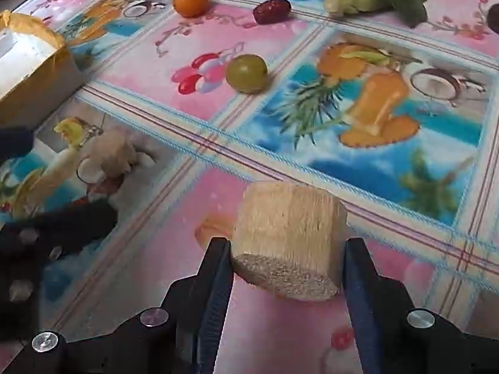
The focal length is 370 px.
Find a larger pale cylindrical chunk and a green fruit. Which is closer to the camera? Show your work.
Larger pale cylindrical chunk: at (290, 229), depth ≈ 10.4 cm
Green fruit: at (247, 74), depth ≈ 21.5 cm
Compare the depths: 10.4 < 21.5
Closer to the camera: larger pale cylindrical chunk
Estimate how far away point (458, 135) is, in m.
0.19
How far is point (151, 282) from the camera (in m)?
0.15
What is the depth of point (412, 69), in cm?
23.0
